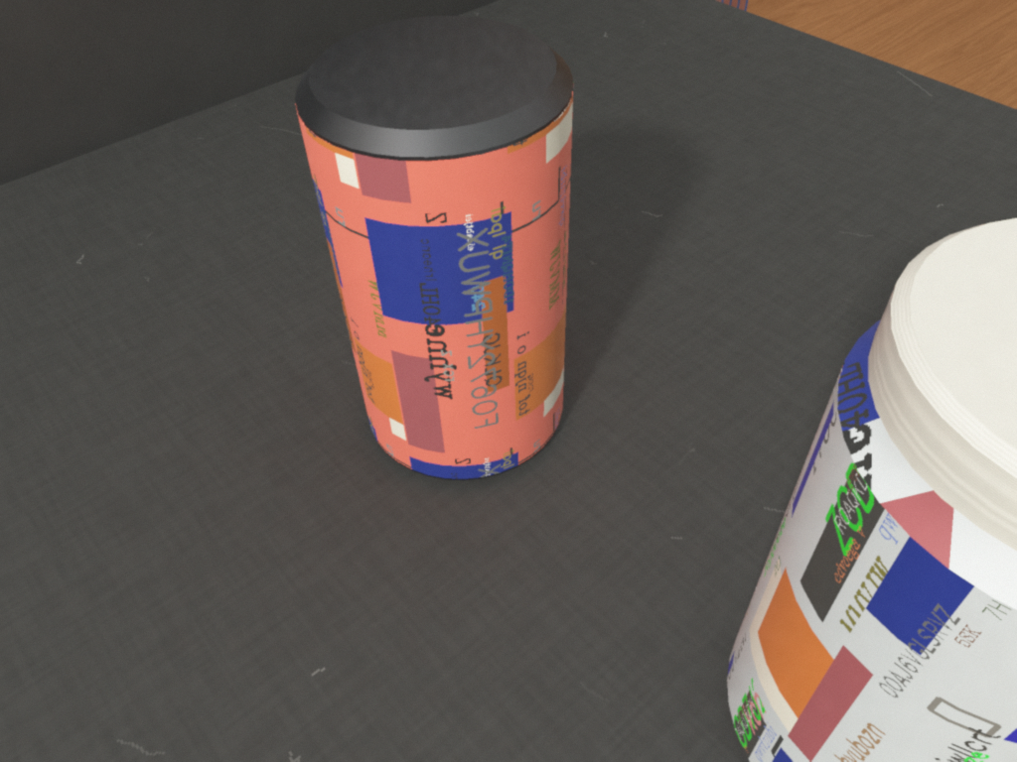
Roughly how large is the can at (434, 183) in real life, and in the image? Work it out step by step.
Actual span ≈ 13.1 cm
Edges: (434, 16), (434, 476)
Span in pixels = 476 − 16 = 460 px
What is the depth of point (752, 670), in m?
0.18
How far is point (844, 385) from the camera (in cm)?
13.2
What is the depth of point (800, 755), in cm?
16.7
